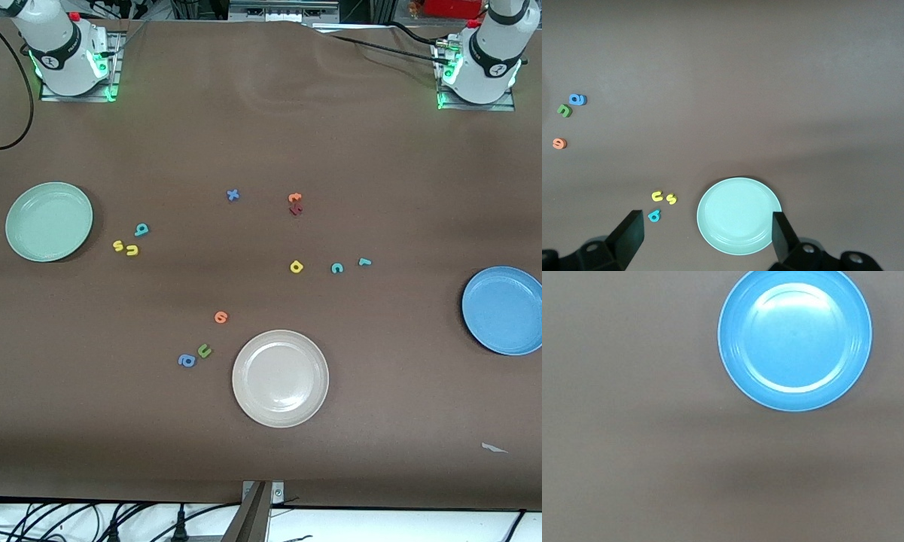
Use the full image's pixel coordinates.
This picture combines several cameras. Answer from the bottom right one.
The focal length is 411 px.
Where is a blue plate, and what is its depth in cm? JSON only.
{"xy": [794, 333], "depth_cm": 54.2}
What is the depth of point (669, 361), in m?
0.563
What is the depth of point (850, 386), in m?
0.534
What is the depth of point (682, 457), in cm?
59.0
